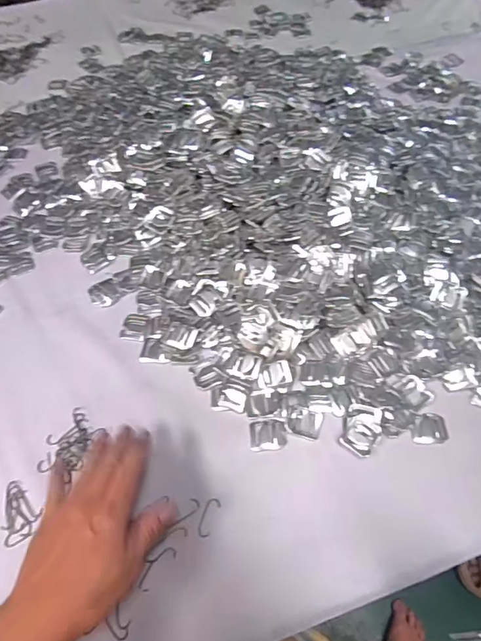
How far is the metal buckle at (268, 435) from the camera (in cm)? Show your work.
Opposite edges: (249, 435), (286, 435)
Actual size ~ 3.7 cm
Apparent size = 286 - 249 = 37 px
Focal length ~ 460 px
Depth = focal length * actual size / apparent size = 460 * 3.7 / 37 = 46.0 cm
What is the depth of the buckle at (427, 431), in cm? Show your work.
Opposite edges: (411, 431), (447, 431)
Actual size ~ 3.6 cm
Apparent size = 447 - 411 = 36 px
Depth = focal length * actual size / apparent size = 460 * 3.6 / 36 = 46.0 cm
